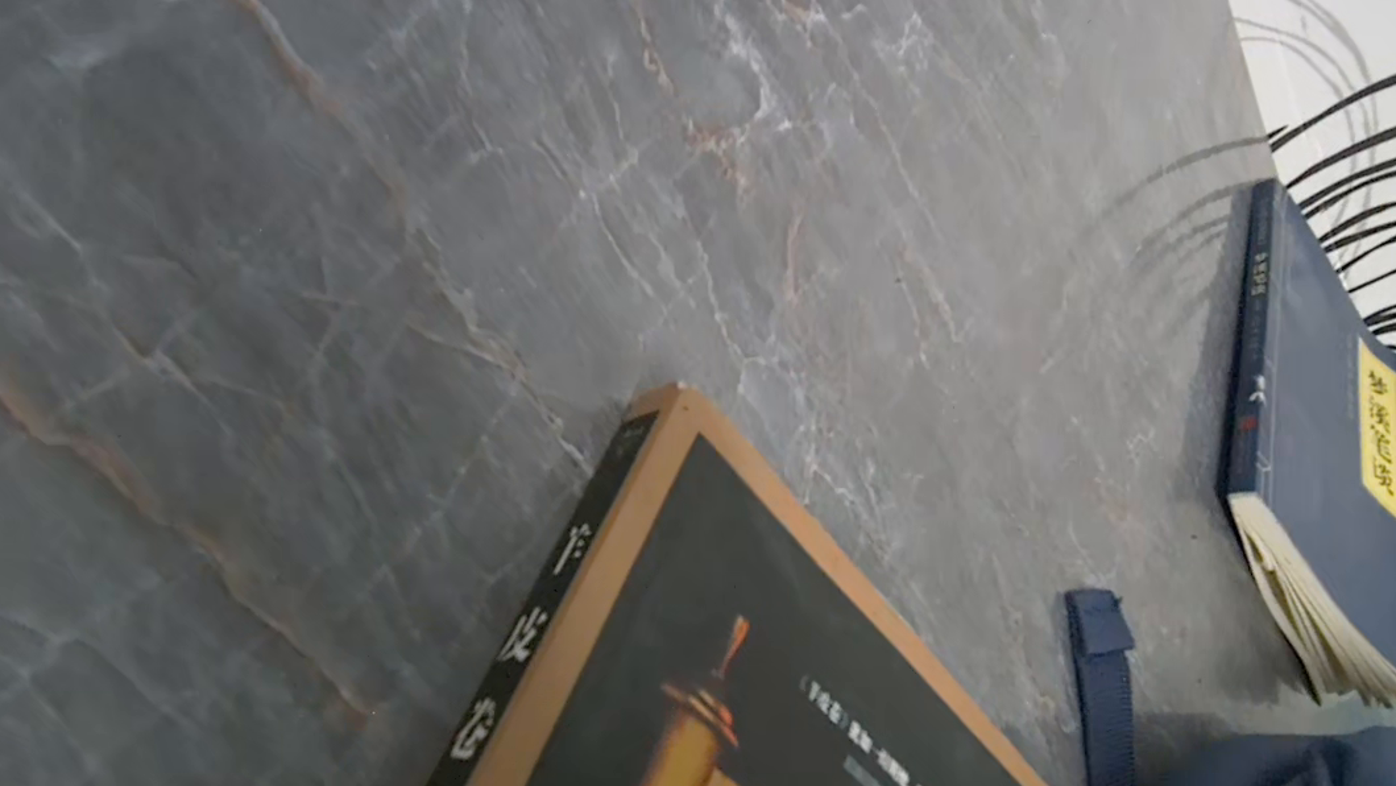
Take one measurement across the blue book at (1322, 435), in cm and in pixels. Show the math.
Physical size ≈ 20.4 cm
Edges: (1310, 229), (1339, 692)
Apparent size = √((1339 - 1310)² + (692 - 229)²) = 464 px
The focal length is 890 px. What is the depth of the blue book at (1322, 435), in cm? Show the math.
Distance = focal length · physical size / apparent size = 890 · 20.4 / 464 = 39.1 cm
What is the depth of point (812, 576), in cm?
15.0
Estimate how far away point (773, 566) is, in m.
0.14
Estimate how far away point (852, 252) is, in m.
0.20
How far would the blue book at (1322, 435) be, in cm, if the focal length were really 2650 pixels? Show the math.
Distance = focal length · physical size / apparent size = 2650 · 20.4 / 464 = 116.5 cm
